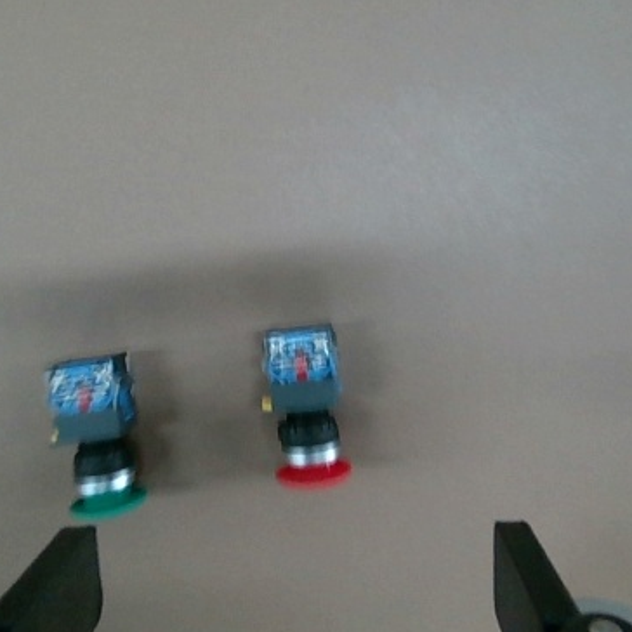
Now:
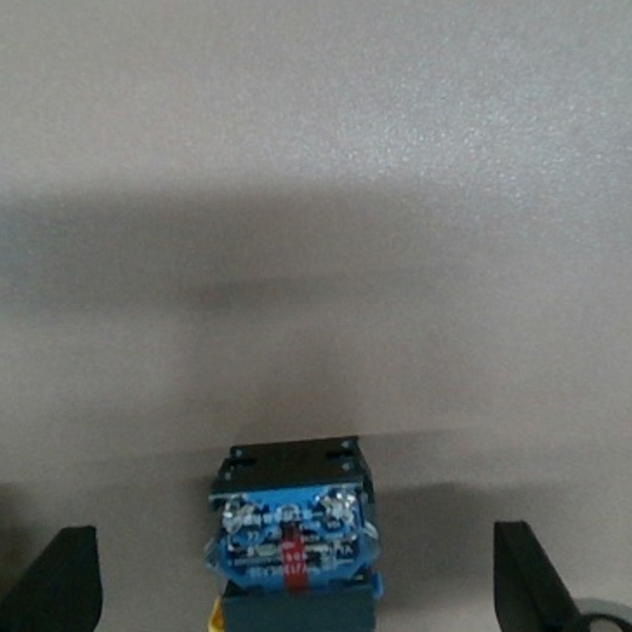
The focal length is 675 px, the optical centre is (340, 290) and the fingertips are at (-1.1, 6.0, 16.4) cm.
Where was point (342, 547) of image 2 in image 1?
[322, 361]
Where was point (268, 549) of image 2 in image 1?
[289, 362]
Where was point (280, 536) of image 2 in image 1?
[294, 356]
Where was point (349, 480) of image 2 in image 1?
[325, 332]
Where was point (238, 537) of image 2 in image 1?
[276, 357]
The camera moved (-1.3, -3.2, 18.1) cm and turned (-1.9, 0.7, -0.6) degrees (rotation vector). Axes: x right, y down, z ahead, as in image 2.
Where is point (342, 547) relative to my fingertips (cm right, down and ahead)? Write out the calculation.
In image 1: (322, 361)
Lens distortion: small
Corrected for the turn = (322, 361) rotated by (1.9, -0.7, 0.6) degrees = (313, 338)
Shift in y = 338 - 547 = -209 px
Pixels from centre = 338 - 290 = 48 px
Depth = (focal length · move down - pixels from centre · move ahead) / shift = (675 · (-3.2) - 48 · 18.1) / (-209) = (-2160 - 868.8) / (-209) = -3028.8 / (-209) = 14.5 cm
Right of the camera = (x - centre x) · depth / focal length = (342 - 340) · 14.5 / 675 = 0.0 cm
Down from the camera = (y - centre y) · depth / focal length = (547 - 290) · 14.5 / 675 = 5.5 cm
From the fingertips = (right, down, depth) - fingertips = (0.0, 5.5, 14.5) - (-1.1, 6.0, 16.4) = (1.1, -0.5, -1.9) cm
Between the fingers? yes
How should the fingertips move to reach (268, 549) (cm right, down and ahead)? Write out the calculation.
In image 1: (289, 362)
Lens distortion: small
Corrected for the turn = (289, 362) rotated by (1.9, -0.7, 0.6) degrees = (280, 339)
Shift in y = 339 - 549 = -210 px
Pixels from centre = 339 - 290 = 49 px
Depth = (focal length · move down - pixels from centre · move ahead) / shift = (675 · (-3.2) - 49 · 18.1) / (-210) = (-2160 - 886.9) / (-210) = -3046.9 / (-210) = 14.5 cm
Right of the camera = (x - centre x) · depth / focal length = (268 - 340) · 14.5 / 675 = -1.5 cm
Down from the camera = (y - centre y) · depth / focal length = (549 - 290) · 14.5 / 675 = 5.6 cm
From the fingertips = (right, down, depth) - fingertips = (-1.5, 5.6, 14.5) - (-1.1, 6.0, 16.4) = (-0.4, -0.4, -1.9) cm
Between the fingers? yes
